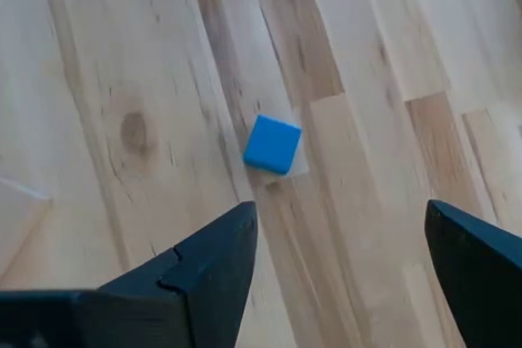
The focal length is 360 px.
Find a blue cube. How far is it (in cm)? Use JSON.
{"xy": [272, 143], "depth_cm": 23.3}
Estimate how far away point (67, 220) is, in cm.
23.2
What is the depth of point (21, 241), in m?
0.220
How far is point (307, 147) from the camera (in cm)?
26.7
